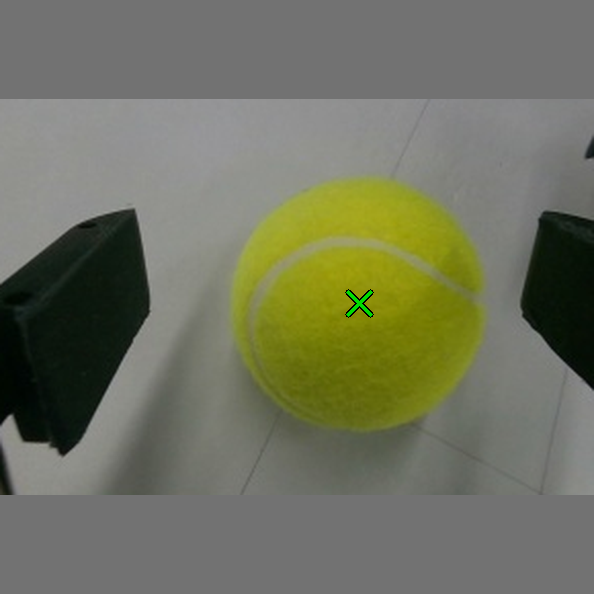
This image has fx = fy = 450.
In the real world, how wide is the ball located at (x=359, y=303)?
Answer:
0.058 m
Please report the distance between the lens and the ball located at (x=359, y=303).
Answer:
0.093 m
